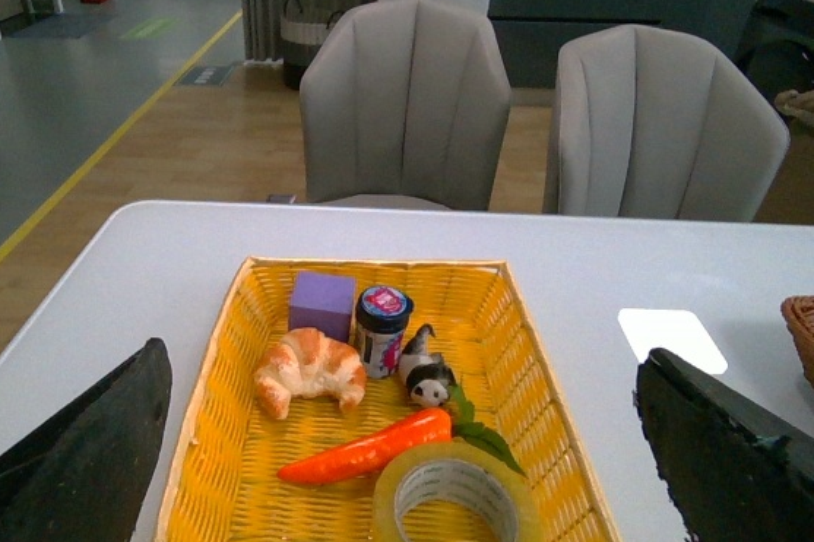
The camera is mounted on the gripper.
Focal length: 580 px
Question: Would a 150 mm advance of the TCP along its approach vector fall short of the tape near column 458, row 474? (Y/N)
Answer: Y

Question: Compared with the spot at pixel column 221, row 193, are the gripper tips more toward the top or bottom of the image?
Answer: bottom

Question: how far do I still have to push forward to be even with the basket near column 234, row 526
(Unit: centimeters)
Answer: 17.2 cm

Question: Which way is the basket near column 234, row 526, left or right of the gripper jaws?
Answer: left

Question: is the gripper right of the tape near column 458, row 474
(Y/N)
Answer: N

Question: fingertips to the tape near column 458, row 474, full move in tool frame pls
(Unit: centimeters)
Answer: right: 7.0 cm; down: 27.6 cm; forward: 19.3 cm

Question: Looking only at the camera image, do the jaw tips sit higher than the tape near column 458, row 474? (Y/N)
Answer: Y

